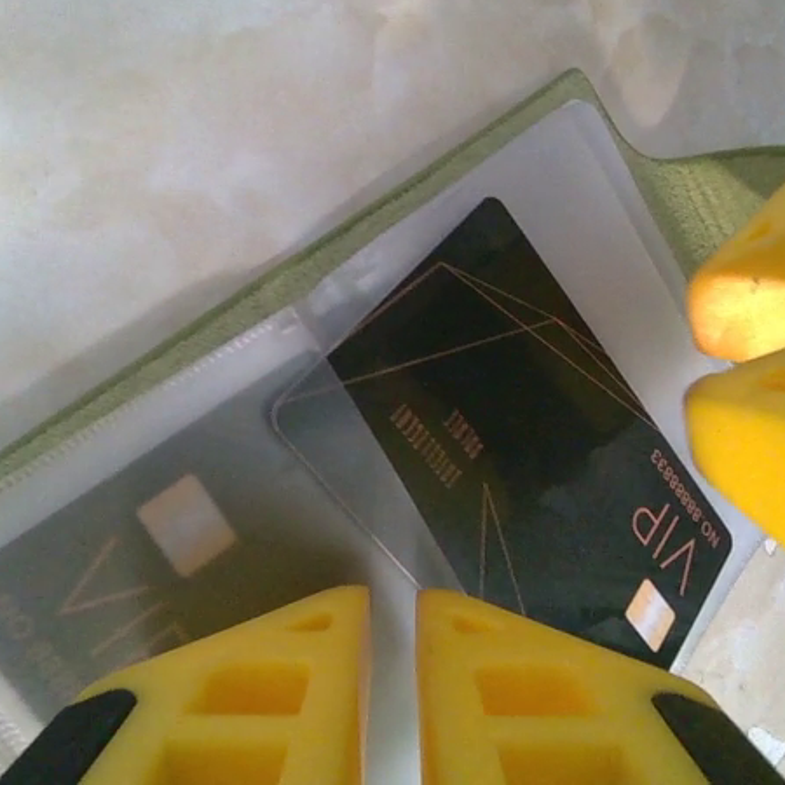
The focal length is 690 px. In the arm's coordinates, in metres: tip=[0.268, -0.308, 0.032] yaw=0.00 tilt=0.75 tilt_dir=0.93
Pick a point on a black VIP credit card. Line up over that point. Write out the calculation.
Black VIP credit card: at (522, 454)
Where the gripper would land: (341, 599)
Error right in the picture ≈ 0.030 m
Error up in the picture ≈ 0.023 m
Picture right, in the arm's axes = (cos(yaw), sin(yaw)) = (cos(0.00), sin(0.00)) = (1.000, 0.000)
Picture up, in the arm's axes = (-sin(yaw), cos(yaw)) = (0.000, 1.000)
Move = error right · picture right + error up · picture up = 0.030 · (1.000, 0.000) + 0.023 · (0.000, 1.000) = (0.030, 0.023) m
Target = tip + move = (0.268, -0.308) + (0.030, 0.023) = (0.298, -0.285) m
Length of the move = √(0.030² + 0.023²) = 0.038 m
Already lined up (within 0.02 m)? 0.038 ≥ 0.02, so no
